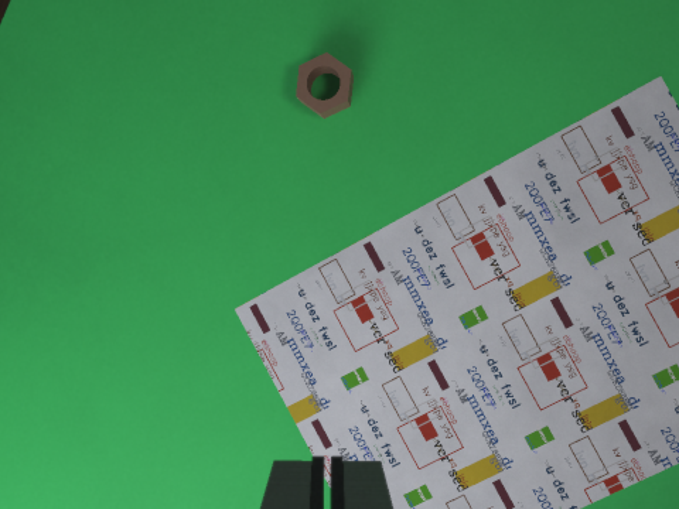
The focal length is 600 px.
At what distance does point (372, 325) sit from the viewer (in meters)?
0.382

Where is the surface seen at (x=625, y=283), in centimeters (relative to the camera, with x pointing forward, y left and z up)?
(36.3, -17.3, -1.7)

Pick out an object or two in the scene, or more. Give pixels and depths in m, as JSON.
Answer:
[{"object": "nut", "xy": [321, 68], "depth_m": 0.368}]

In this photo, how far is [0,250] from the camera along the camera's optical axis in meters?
0.411

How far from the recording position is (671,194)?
1.174 ft

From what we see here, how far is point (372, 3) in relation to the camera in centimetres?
37.5

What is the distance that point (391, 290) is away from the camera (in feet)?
1.245

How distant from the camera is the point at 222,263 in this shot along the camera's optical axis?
1.287 ft

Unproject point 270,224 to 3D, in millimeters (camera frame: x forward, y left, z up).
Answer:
(388, 44, 20)

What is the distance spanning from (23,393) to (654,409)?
41.0 centimetres

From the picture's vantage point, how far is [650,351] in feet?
1.189

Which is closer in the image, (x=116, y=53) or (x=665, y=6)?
(x=665, y=6)

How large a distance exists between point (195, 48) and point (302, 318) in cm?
18.8

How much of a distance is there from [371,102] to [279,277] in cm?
12.6

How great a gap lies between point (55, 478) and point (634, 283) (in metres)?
0.400

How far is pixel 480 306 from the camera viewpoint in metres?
0.373
